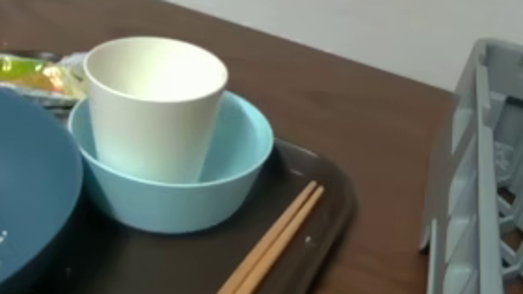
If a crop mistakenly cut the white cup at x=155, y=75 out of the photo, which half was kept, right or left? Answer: Right
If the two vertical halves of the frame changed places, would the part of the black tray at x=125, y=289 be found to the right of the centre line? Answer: Yes
